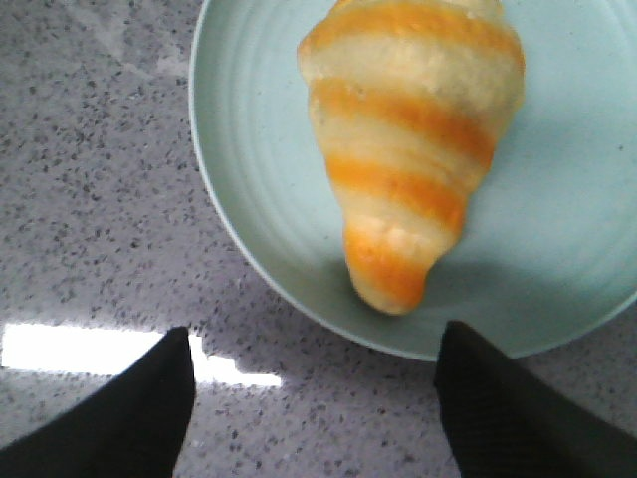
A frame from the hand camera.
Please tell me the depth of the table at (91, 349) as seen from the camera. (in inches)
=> 7.9
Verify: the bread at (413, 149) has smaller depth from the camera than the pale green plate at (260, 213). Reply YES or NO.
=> YES
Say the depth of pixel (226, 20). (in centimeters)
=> 19.6
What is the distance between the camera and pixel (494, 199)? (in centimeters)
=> 20.5
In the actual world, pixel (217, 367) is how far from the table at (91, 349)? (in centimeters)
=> 5.2
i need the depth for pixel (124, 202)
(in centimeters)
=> 20.7
